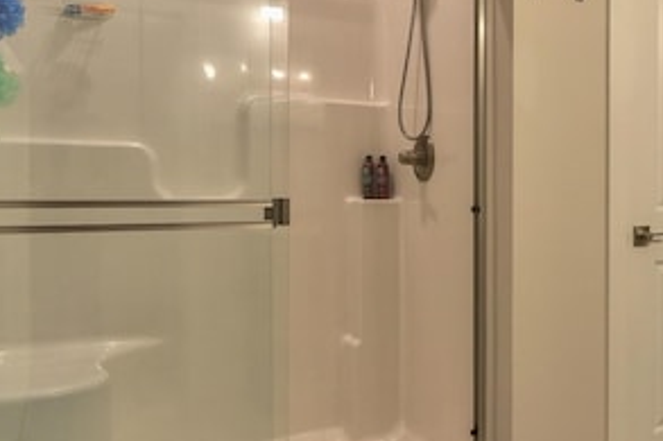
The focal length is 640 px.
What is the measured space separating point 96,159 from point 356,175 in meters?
0.97

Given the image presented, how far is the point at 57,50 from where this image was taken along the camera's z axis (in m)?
2.24

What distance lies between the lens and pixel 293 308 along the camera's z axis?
2.57m

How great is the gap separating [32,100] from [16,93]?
0.09 meters

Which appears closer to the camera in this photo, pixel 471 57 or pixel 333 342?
pixel 471 57

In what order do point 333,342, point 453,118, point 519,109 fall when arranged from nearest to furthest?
point 519,109, point 453,118, point 333,342

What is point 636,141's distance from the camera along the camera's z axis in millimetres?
1953

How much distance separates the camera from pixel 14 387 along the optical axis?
1.94 meters

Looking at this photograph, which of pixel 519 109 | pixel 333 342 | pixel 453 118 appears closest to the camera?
pixel 519 109

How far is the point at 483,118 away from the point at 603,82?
409 mm

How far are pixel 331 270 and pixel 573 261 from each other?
1.07 metres

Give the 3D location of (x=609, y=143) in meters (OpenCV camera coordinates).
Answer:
(0.89, -0.25, 1.90)

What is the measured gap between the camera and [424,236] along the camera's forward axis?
2.45 m

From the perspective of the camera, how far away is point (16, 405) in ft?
6.28

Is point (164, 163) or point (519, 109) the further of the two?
point (164, 163)

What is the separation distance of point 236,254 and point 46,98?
0.71 meters

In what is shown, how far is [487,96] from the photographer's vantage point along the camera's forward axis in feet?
6.42

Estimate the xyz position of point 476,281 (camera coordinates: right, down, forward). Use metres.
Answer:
(0.47, 0.20, 2.01)

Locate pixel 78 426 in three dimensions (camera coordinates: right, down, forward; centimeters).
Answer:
(-67, 58, 203)

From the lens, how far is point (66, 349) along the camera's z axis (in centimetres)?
213

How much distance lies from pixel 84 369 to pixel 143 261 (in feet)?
1.15

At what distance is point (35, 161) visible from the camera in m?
2.05

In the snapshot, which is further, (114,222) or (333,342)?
(333,342)
